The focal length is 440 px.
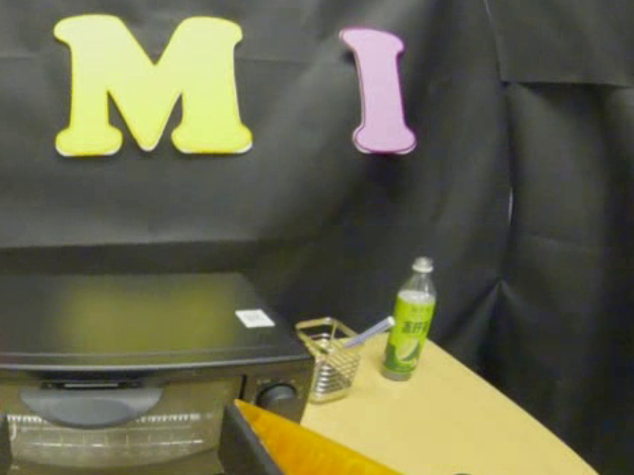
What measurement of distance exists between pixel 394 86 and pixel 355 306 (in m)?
0.518

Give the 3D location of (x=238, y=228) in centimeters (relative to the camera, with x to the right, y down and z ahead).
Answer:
(-13.5, -1.7, 75.8)

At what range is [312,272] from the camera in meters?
0.857

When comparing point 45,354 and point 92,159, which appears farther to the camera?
point 92,159

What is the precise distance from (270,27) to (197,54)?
0.173 metres

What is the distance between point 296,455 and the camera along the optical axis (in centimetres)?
11.4

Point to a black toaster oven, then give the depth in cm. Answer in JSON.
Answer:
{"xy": [117, 372], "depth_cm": 28.3}

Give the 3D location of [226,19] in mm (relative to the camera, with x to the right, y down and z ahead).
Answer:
(-128, -474, 749)

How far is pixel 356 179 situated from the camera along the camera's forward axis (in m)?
0.860

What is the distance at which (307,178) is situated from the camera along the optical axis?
811 millimetres

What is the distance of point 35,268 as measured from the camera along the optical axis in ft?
1.982

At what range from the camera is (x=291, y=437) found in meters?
0.124

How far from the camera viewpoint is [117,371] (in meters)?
0.283

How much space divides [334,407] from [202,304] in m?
0.268

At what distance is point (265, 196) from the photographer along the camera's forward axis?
30.62 inches

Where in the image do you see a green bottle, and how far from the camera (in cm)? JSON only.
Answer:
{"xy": [409, 320], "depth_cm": 62.6}

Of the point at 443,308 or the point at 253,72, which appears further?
the point at 443,308

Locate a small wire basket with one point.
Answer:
(330, 356)

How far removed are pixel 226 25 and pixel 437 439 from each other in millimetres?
832

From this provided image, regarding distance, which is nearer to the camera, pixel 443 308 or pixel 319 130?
pixel 319 130
